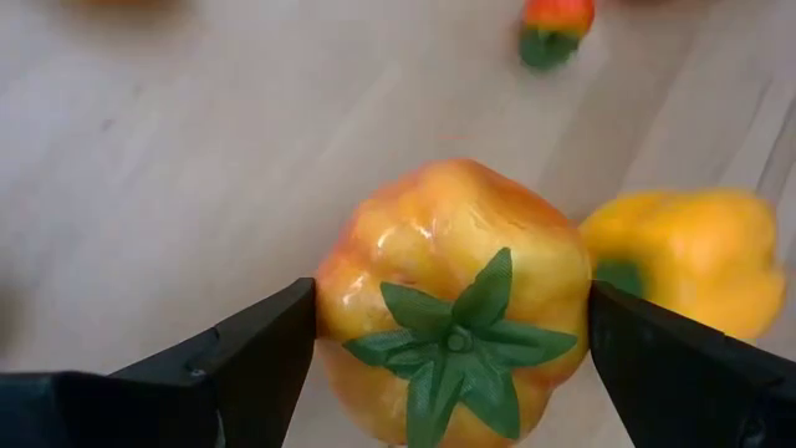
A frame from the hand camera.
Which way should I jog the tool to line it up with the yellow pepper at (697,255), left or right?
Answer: right
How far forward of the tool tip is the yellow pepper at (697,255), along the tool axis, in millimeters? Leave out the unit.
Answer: 37
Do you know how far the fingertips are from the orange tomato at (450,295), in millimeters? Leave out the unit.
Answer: 21
